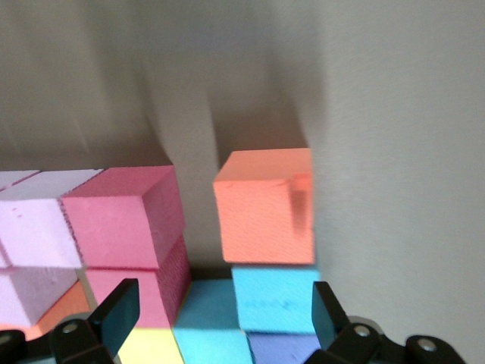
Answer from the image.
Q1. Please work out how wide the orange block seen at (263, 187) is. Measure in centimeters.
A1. about 5.6 cm

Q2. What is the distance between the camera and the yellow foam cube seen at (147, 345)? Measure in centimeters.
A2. about 25.1 cm

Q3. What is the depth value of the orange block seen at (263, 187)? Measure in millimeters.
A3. about 167 mm

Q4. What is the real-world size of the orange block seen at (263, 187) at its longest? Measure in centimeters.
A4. about 8.0 cm

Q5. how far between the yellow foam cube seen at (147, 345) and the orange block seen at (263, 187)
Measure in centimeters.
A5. about 18.6 cm

